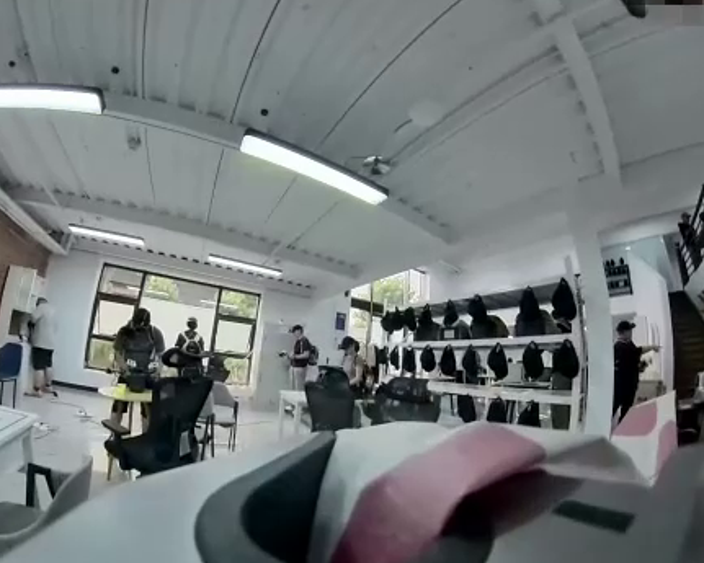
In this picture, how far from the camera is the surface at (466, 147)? The camera is separated from the surface at (466, 147) by 1845 mm.
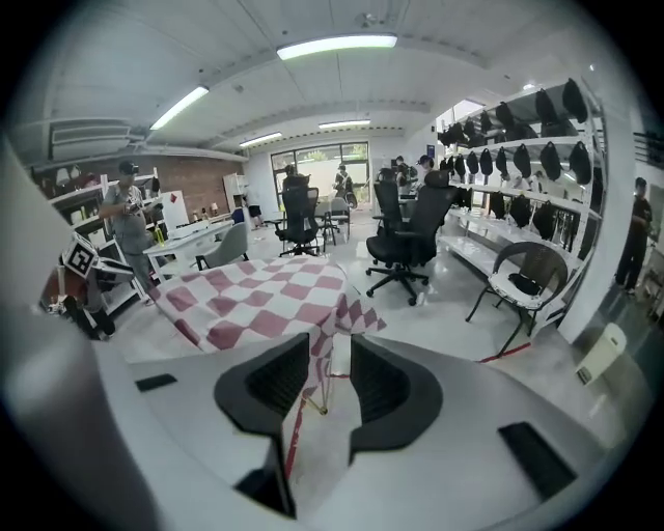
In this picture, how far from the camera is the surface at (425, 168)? The camera is separated from the surface at (425, 168) by 2349 mm.
